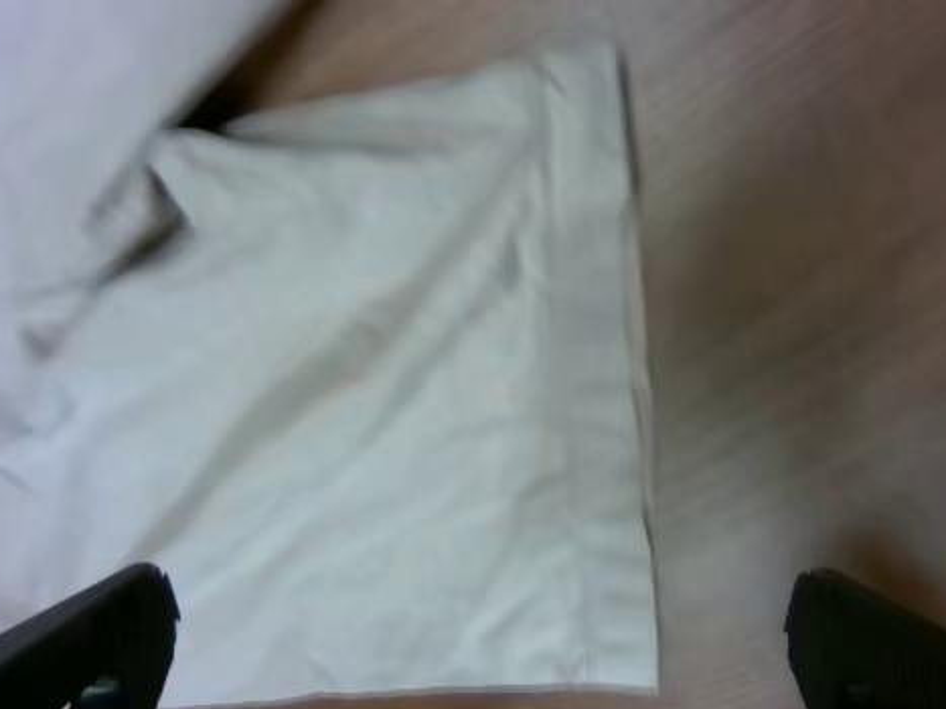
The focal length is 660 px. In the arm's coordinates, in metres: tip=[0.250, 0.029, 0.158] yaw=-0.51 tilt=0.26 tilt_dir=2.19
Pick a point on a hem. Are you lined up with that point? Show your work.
Hem: at (598, 365)
Going straight down, the gripper lands at: (587, 318)
Offset right in the image ≈ 0.005 m
Offset up in the image ≈ -0.018 m
Image right, in the arm's axes = (cos(yaw), sin(yaw)) = (cos(-0.51), sin(-0.51)) = (0.873, -0.488)
Image up, in the arm's axes = (-sin(yaw), cos(yaw)) = (0.488, 0.873)
Move = offset right * image right + offset up * image up = 0.005 * (0.873, -0.488) + (-0.018) * (0.488, 0.873) = (-0.004, -0.018) m
Target = tip + move = (0.250, 0.029) + (-0.004, -0.018) = (0.246, 0.011) m
Distance to move = sqrt((-0.004)^2 + (-0.018)^2) = 0.018 m
Lined up (within 0.02 m)? 0.018 < 0.02, so yes
